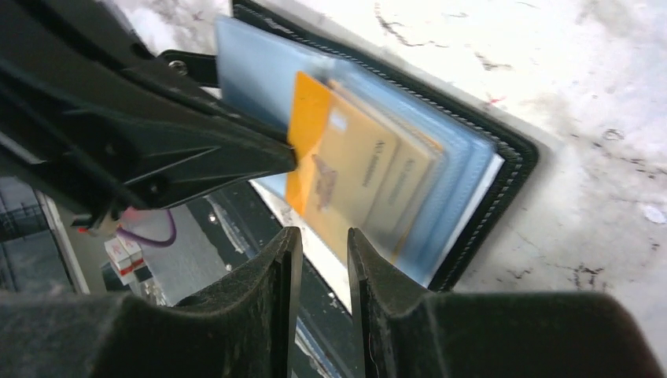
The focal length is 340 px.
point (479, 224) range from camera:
11.7 cm
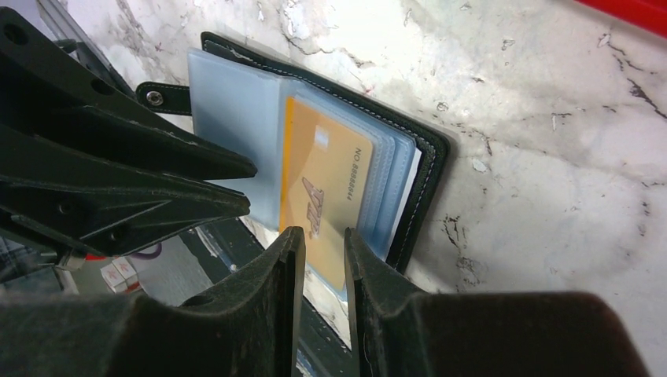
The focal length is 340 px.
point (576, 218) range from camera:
9.8 cm
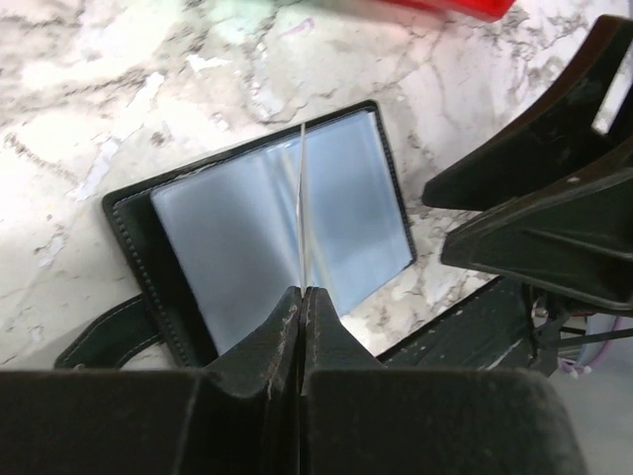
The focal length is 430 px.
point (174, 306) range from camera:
17.4 cm
